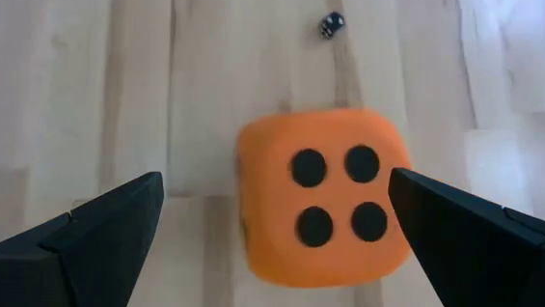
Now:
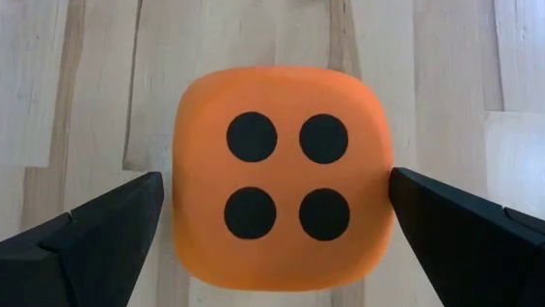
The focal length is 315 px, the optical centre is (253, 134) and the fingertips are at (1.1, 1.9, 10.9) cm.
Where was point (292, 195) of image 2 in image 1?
[344, 210]
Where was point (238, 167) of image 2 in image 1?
[302, 192]
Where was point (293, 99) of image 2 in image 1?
[336, 136]
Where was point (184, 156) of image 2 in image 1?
[259, 187]
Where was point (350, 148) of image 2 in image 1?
[382, 169]
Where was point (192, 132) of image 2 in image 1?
[263, 167]
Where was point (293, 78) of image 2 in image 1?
[335, 119]
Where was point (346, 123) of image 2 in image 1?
[377, 150]
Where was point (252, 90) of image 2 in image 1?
[304, 131]
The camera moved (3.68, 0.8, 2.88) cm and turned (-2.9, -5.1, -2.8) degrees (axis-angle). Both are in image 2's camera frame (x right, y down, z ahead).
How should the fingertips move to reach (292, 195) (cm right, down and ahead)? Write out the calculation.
In image 1: (344, 210)
Lens distortion: small
Corrected for the turn = (344, 210) rotated by (2.9, 5.1, 2.8) degrees = (370, 200)
Disparity in x = 370 − 292 = 78 px
Pixels from centre = 370 − 253 = 117 px
Depth = (focal length × move right − pixels from centre × move ahead) / disparity = (315 × 3.68 − 117 × 2.88) / 78 = (1159.2 − 336.96) / 78 = 822.24 / 78 = 10.5 cm
Right of the camera = (x − centre x) × depth / focal length = (292 − 253) × 10.5 / 315 = 1.3 cm
Down from the camera = (y − centre y) × depth / focal length = (195 − 134) × 10.5 / 315 = 2.0 cm
From the fingertips = (right, down, depth) − fingertips = (1.3, 2.0, 10.5) − (1.1, 1.9, 10.9) = (0.2, 0.1, -0.4) cm
Between the fingers? yes
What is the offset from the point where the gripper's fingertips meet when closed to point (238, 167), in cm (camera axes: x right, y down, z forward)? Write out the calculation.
In image 1: (302, 192)
Lens distortion: small
Corrected for the turn = (302, 192) rotated by (2.9, 5.1, 2.8) degrees = (328, 180)
Disparity in x = 328 − 238 = 90 px
Pixels from centre = 328 − 253 = 75 px
Depth = (focal length × move right − pixels from centre × move ahead) / disparity = (315 × 3.68 − 75 × 2.88) / 90 = (1159.2 − 216) / 90 = 943.2 / 90 = 10.5 cm
Right of the camera = (x − centre x) × depth / focal length = (238 − 253) × 10.5 / 315 = -0.5 cm
Down from the camera = (y − centre y) × depth / focal length = (167 − 134) × 10.5 / 315 = 1.1 cm
From the fingertips = (right, down, depth) − fingertips = (-0.5, 1.1, 10.5) − (1.1, 1.9, 10.9) = (-1.6, -0.8, -0.4) cm
Between the fingers? yes
